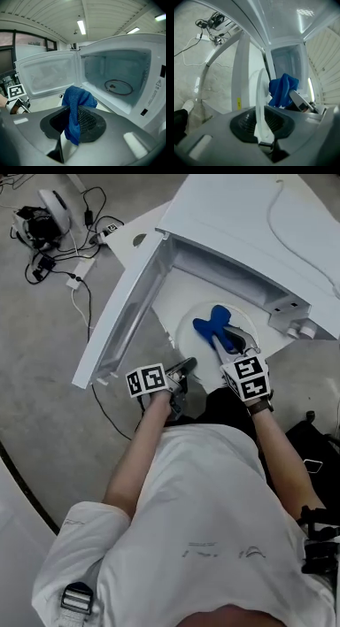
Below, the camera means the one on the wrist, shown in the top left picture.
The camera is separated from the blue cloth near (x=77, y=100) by 10.0 centimetres.
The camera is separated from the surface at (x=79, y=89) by 11.1 centimetres.
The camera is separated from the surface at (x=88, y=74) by 35.1 centimetres.
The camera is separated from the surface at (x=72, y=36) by 242.3 centimetres.
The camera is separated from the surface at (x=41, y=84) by 20.2 centimetres.
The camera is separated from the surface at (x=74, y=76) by 28.3 centimetres.
